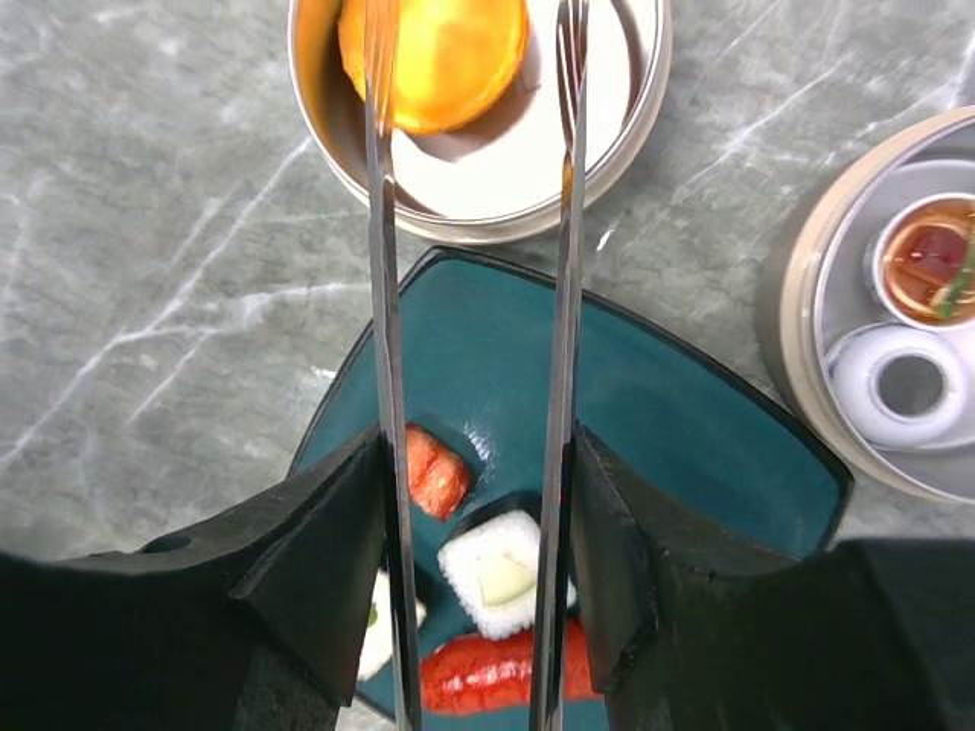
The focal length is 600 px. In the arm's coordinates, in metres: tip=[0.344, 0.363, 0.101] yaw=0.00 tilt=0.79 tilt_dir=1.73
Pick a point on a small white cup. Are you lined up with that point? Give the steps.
Small white cup: at (902, 387)
Where the gripper would land if it went straight down: (518, 393)
Gap right in the image: about 0.122 m
Gap up in the image: about 0.007 m
Image right, in the arm's axes = (cos(yaw), sin(yaw)) = (cos(0.00), sin(0.00)) = (1.000, 0.000)
Image up, in the arm's axes = (-sin(yaw), cos(yaw)) = (0.000, 1.000)
Move = gap right * image right + gap up * image up = 0.122 * (1.000, 0.000) + 0.007 * (0.000, 1.000) = (0.122, 0.007) m
New position = tip + move = (0.344, 0.363) + (0.122, 0.007) = (0.466, 0.370) m
Distance to move = sqrt(0.122^2 + 0.007^2) = 0.122 m
Lined up (within 0.02 m)? 0.122 >= 0.02, so no
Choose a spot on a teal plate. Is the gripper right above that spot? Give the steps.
Teal plate: at (692, 427)
Where the gripper would land if it went straight down: (518, 393)
Gap right in the image: about 0.062 m
Gap up in the image: about -0.010 m
Image right, in the arm's axes = (cos(yaw), sin(yaw)) = (cos(0.00), sin(0.00)) = (1.000, 0.000)
Image up, in the arm's axes = (-sin(yaw), cos(yaw)) = (0.000, 1.000)
Move = gap right * image right + gap up * image up = 0.062 * (1.000, 0.000) + (-0.010) * (0.000, 1.000) = (0.062, -0.010) m
New position = tip + move = (0.344, 0.363) + (0.062, -0.010) = (0.406, 0.353) m
Distance to move = sqrt(0.062^2 + (-0.010)^2) = 0.063 m
Lined up (within 0.02 m)? 0.063 >= 0.02, so no
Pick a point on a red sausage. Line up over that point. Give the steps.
Red sausage: at (476, 673)
Where the gripper would land if it went straight down: (518, 393)
Gap right in the image: about -0.013 m
Gap up in the image: about -0.100 m
Image right, in the arm's axes = (cos(yaw), sin(yaw)) = (cos(0.00), sin(0.00)) = (1.000, 0.000)
Image up, in the arm's axes = (-sin(yaw), cos(yaw)) = (0.000, 1.000)
Move = gap right * image right + gap up * image up = -0.013 * (1.000, 0.000) + (-0.100) * (0.000, 1.000) = (-0.013, -0.100) m
New position = tip + move = (0.344, 0.363) + (-0.013, -0.100) = (0.331, 0.263) m
Distance to move = sqrt((-0.013)^2 + (-0.100)^2) = 0.101 m
Lined up already (within 0.02 m)? 0.101 >= 0.02, so no
